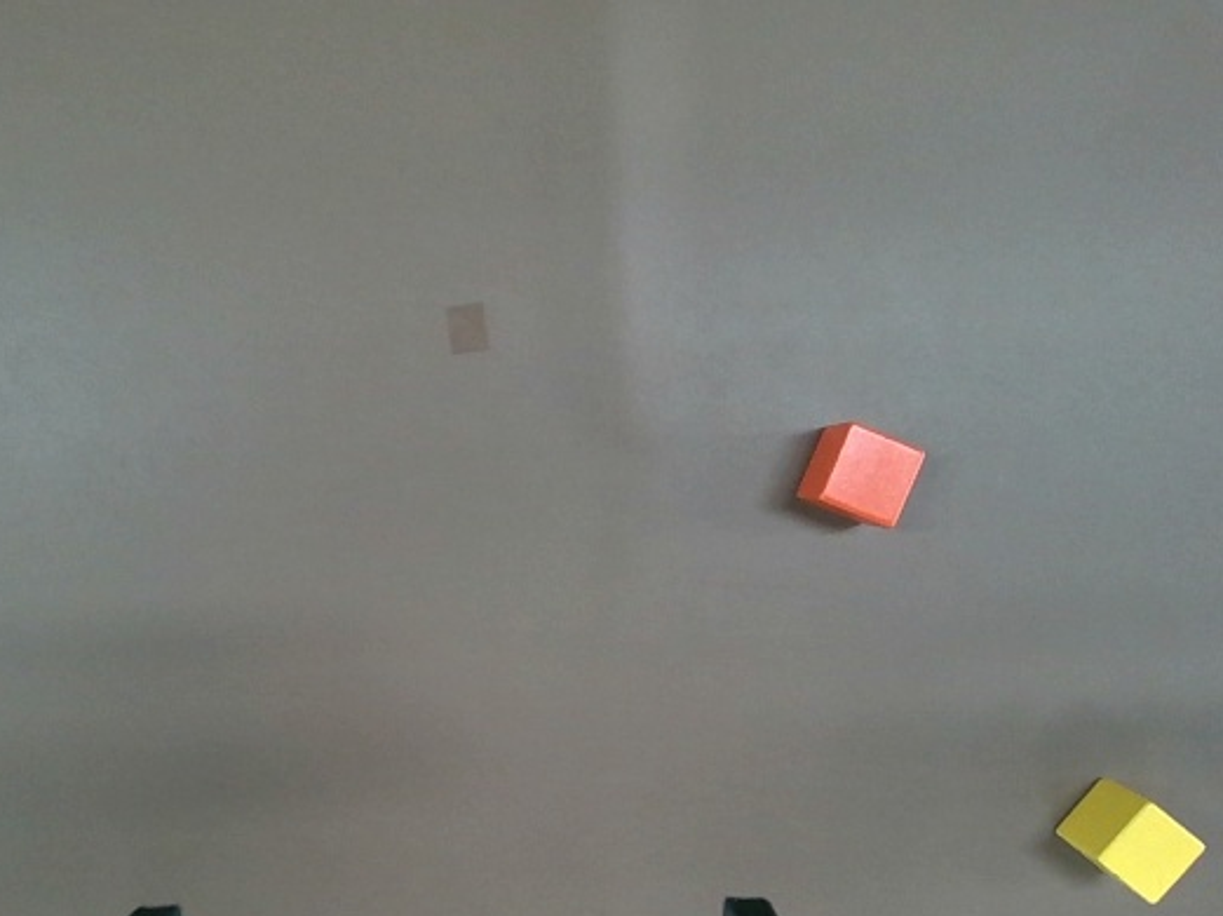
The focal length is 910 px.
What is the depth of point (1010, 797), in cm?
61.4
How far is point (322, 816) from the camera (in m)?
0.61
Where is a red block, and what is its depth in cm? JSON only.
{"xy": [862, 470], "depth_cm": 54.1}
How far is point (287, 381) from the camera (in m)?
0.57
